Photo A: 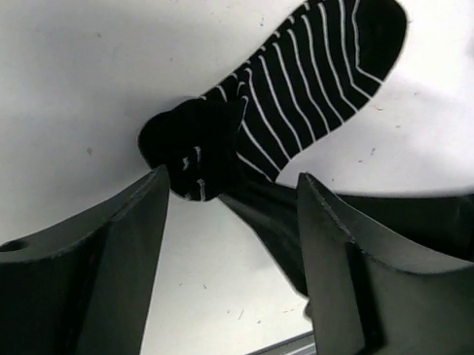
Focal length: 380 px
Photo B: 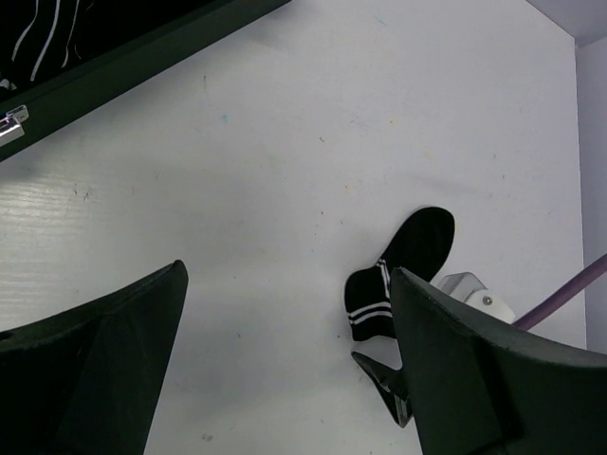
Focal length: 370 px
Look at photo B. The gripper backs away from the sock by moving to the left.
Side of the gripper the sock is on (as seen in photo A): right
